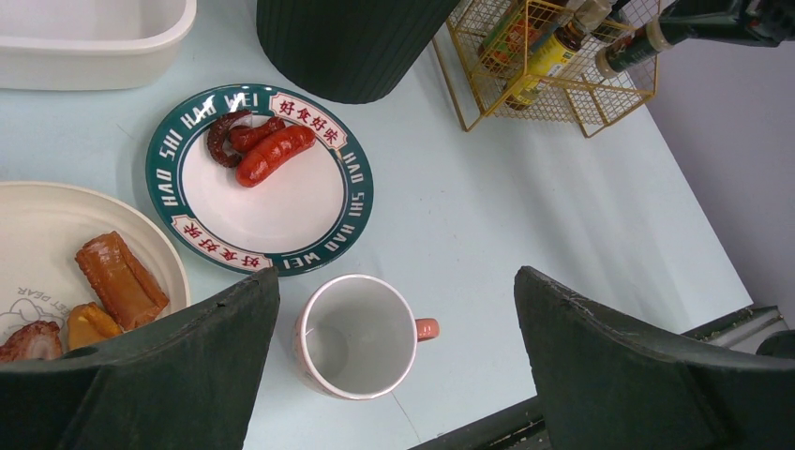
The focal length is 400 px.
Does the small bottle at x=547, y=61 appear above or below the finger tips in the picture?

above

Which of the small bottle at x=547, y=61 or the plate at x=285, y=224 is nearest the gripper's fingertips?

the plate

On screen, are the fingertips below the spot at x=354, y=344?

no

